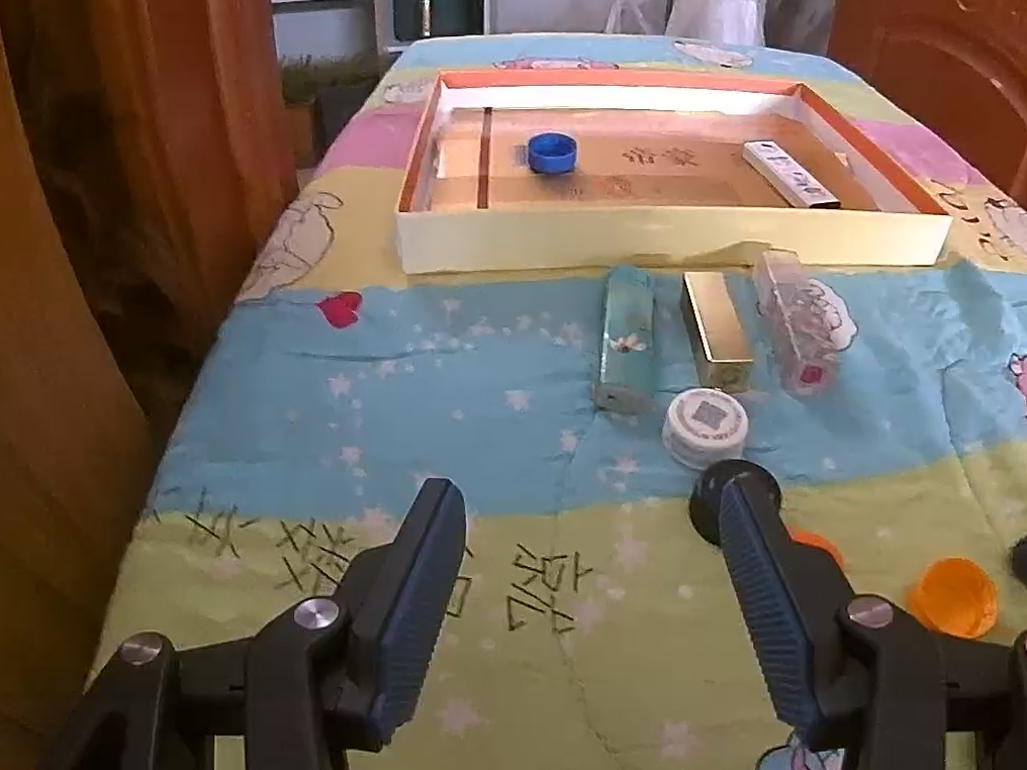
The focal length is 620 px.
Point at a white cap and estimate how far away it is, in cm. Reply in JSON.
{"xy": [705, 425], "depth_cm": 21.3}
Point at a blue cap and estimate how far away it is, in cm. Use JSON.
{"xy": [553, 152], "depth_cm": 37.6}
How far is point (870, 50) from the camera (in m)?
0.992
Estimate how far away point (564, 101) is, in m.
0.463
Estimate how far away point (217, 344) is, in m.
0.243
